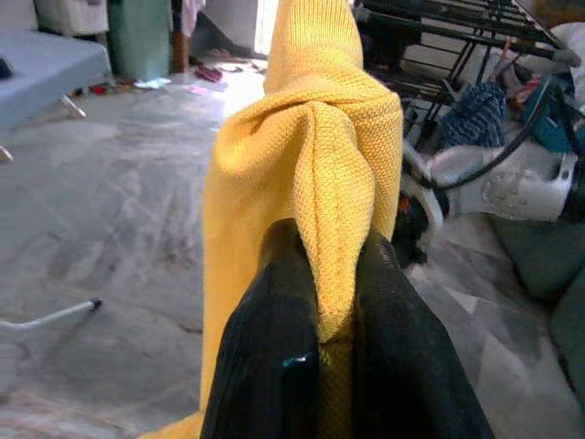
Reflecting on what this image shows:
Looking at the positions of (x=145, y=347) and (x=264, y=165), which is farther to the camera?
(x=145, y=347)

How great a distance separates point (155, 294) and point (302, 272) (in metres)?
1.149

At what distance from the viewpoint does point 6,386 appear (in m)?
0.862

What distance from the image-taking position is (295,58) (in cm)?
11.0

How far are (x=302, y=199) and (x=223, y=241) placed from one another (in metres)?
0.057

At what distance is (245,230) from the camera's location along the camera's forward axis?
0.110 m

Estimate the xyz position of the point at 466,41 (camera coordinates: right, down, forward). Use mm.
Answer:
(368, -386, 803)

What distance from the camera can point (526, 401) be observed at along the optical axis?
3.535 feet

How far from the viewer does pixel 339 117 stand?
7.9 centimetres

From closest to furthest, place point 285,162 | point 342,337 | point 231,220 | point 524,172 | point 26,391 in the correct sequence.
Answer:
point 342,337 < point 285,162 < point 231,220 < point 524,172 < point 26,391

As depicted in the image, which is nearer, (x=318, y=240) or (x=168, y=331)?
(x=318, y=240)

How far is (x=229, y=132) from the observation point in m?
0.109

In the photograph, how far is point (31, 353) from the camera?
0.916 meters

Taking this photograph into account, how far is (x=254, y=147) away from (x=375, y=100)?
0.032m

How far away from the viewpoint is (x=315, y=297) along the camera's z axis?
0.215ft

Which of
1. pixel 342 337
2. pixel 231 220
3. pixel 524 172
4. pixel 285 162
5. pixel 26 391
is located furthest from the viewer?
pixel 26 391

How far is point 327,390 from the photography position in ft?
0.211

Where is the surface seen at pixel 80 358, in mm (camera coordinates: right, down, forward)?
(-546, 351, 927)

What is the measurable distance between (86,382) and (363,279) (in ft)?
3.451

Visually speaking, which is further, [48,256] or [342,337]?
[48,256]

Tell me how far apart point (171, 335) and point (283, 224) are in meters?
1.050

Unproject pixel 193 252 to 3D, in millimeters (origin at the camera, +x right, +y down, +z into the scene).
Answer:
(-359, 117, 1278)

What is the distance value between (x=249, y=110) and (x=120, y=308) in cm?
110.4
